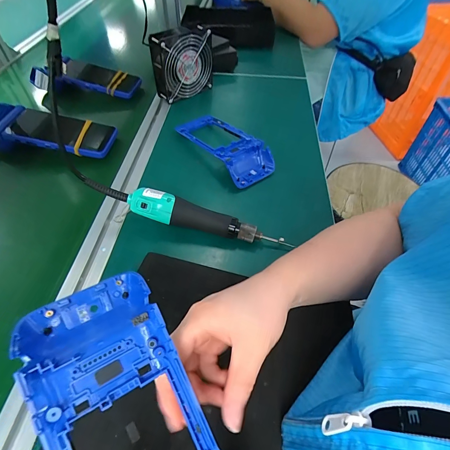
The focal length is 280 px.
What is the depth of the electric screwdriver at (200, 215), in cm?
37.0
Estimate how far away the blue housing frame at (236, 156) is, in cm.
48.7
